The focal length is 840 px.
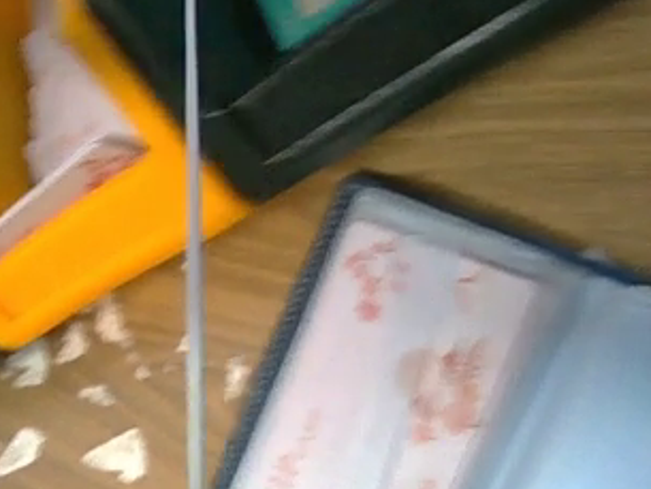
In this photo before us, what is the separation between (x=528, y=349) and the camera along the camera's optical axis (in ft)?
0.620

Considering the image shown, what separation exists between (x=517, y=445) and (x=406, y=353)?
0.111ft

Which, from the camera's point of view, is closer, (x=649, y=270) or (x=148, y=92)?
(x=649, y=270)

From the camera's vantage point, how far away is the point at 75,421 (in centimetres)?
29.9

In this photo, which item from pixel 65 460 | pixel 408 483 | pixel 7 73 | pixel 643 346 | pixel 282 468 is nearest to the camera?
pixel 643 346

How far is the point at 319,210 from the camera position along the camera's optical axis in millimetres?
248

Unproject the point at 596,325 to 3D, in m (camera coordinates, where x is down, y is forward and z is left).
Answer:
(0.017, 0.183, -0.056)

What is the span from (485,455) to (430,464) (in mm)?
13

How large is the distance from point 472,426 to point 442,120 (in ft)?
0.267

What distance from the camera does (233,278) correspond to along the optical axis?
26.3cm

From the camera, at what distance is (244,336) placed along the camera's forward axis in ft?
0.837

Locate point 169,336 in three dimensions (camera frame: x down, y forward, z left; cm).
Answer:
(3.1, 27.6, 5.2)

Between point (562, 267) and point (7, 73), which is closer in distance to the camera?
point (562, 267)

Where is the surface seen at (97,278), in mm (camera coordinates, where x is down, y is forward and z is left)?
(10, 252, 71)

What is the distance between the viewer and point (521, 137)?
0.700 feet

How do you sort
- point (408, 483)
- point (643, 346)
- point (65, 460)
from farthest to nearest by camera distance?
point (65, 460), point (408, 483), point (643, 346)

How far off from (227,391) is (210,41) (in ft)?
0.338

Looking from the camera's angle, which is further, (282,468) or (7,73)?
(7,73)

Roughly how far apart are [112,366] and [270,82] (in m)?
0.134

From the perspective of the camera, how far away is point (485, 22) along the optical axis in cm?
18.6

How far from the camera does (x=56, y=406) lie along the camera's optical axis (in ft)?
1.012

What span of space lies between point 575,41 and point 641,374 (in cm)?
8.1

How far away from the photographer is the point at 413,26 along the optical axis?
191 mm
